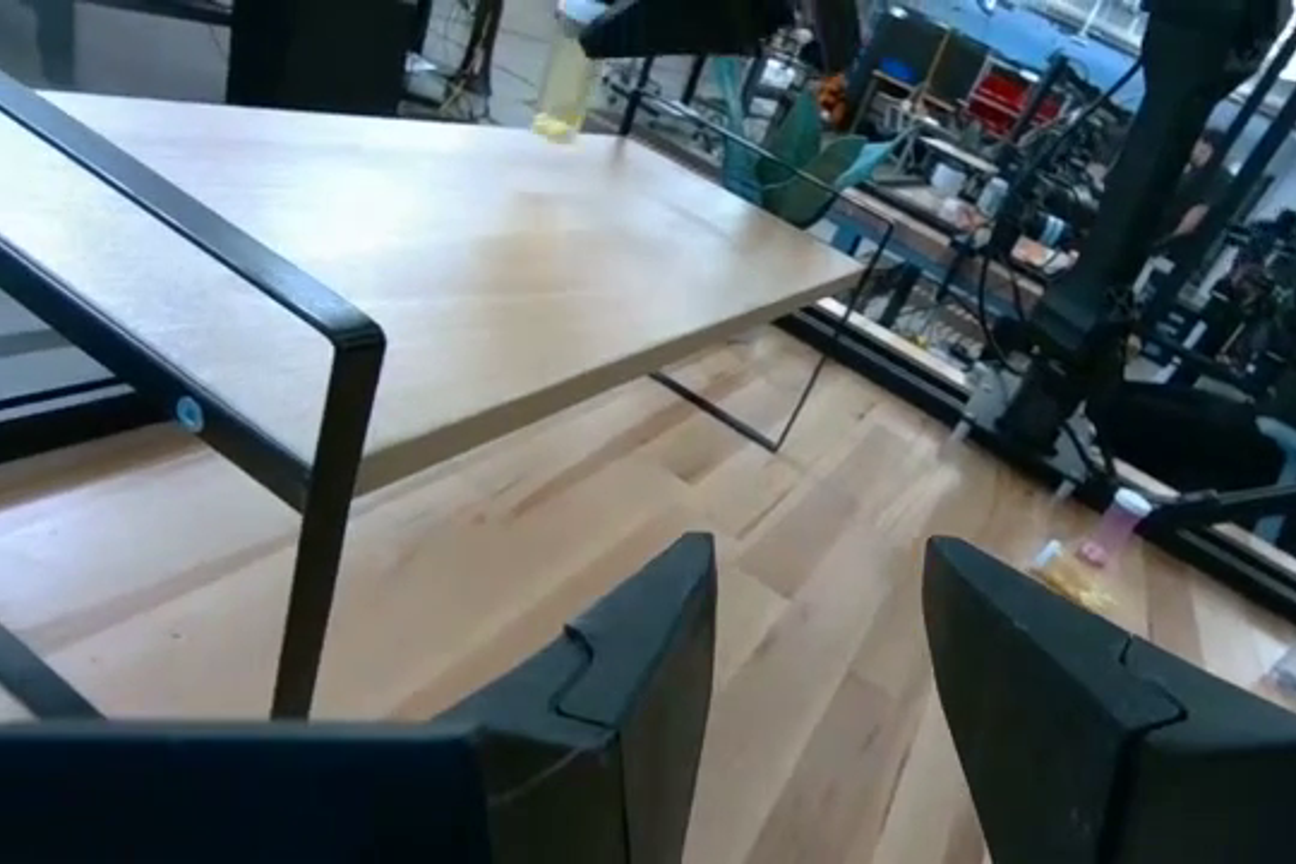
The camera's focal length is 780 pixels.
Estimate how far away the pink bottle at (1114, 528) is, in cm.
62.2
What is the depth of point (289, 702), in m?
0.18
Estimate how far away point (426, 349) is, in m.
0.21
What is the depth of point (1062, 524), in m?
0.66
